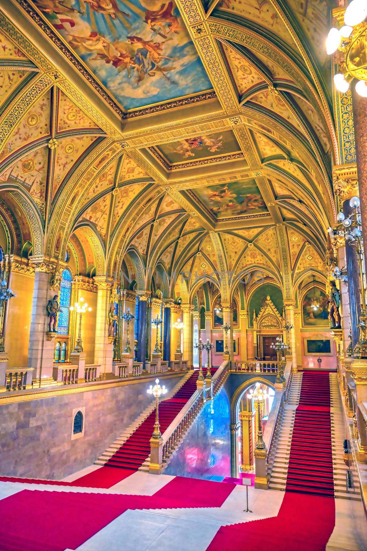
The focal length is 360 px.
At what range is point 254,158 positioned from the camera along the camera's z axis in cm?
1395

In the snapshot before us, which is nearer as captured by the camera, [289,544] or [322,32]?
[289,544]

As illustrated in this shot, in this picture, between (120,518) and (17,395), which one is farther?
(17,395)

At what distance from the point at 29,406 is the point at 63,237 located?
609 centimetres

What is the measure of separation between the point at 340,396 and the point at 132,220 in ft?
41.3

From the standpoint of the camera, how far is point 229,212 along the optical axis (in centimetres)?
2030

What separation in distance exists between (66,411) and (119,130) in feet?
32.7

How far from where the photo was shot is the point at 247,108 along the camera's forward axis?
1097 cm

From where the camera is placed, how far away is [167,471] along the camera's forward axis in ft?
44.0

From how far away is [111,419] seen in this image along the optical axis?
15.6 meters

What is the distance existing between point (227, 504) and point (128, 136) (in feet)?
39.0

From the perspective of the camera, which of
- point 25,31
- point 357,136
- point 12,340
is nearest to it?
point 357,136

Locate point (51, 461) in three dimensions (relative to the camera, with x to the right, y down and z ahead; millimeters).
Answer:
(-4377, 6189, 12070)

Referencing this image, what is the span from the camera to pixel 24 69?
9.31 meters

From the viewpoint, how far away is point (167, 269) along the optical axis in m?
23.6

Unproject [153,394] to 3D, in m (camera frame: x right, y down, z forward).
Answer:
(-1.53, 6.18, 18.84)

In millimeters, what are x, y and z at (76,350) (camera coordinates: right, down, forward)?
(-4258, 2988, 14508)

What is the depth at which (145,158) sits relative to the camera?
14188 mm

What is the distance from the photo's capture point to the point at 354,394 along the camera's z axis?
812 cm

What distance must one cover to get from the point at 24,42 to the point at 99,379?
1214 centimetres

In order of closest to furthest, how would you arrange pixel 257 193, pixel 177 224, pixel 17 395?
pixel 17 395, pixel 257 193, pixel 177 224

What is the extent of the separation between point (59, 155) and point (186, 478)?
1199cm

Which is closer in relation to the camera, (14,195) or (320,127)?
(320,127)
